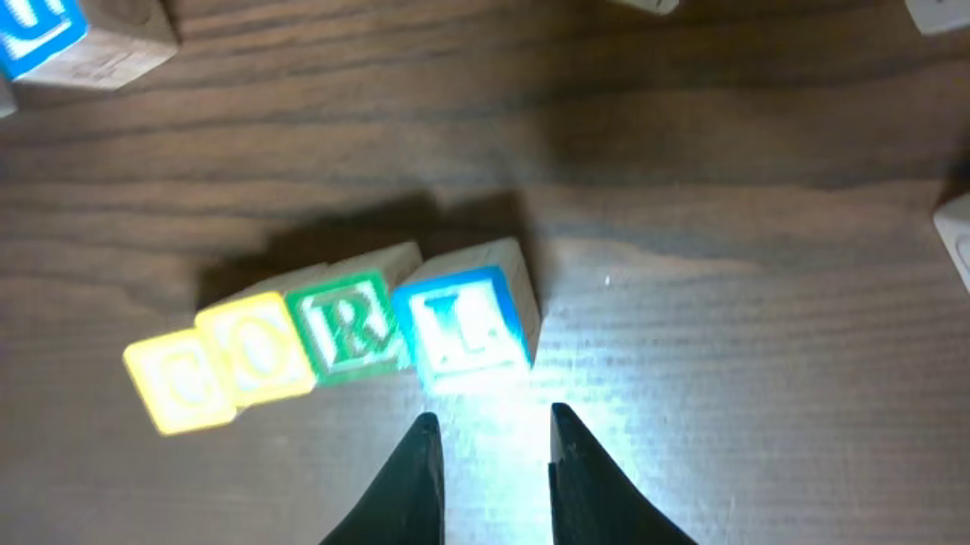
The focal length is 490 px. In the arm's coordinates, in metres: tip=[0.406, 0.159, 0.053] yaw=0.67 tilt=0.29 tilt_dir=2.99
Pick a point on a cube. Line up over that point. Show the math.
Cube: pixel (466, 309)
Spot straight below the gripper: (505, 379)
Gap right in the picture ≈ -0.010 m
Gap up in the picture ≈ 0.018 m
Picture right, in the arm's axes = (cos(yaw), sin(yaw)) = (cos(0.67), sin(0.67)) = (0.784, 0.621)
Picture up, in the arm's axes = (-sin(yaw), cos(yaw)) = (-0.621, 0.784)
Move = gap right × picture right + gap up × picture up = -0.010 × (0.784, 0.621) + 0.018 × (-0.621, 0.784) = (-0.019, 0.008) m
Goal = tip + move = (0.406, 0.159) + (-0.019, 0.008) = (0.387, 0.167) m
Length of the move = √((-0.019)² + 0.008²) = 0.021 m
Lined up already (within 0.02 m)? 0.021 ≥ 0.02, so no
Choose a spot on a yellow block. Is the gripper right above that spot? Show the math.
Yellow block: pixel (247, 326)
Spot straight below the gripper: (505, 379)
Gap right in the picture ≈ -0.072 m
Gap up in the picture ≈ 0.010 m
Picture right, in the arm's axes = (cos(yaw), sin(yaw)) = (cos(0.67), sin(0.67)) = (0.784, 0.621)
Picture up, in the arm's axes = (-sin(yaw), cos(yaw)) = (-0.621, 0.784)
Move = gap right × picture right + gap up × picture up = -0.072 × (0.784, 0.621) + 0.010 × (-0.621, 0.784) = (-0.063, -0.037) m
Goal = tip + move = (0.406, 0.159) + (-0.063, -0.037) = (0.343, 0.122) m
Length of the move = √((-0.063)² + (-0.037)²) = 0.073 m
Lined up (within 0.02 m)? 0.073 ≥ 0.02, so no
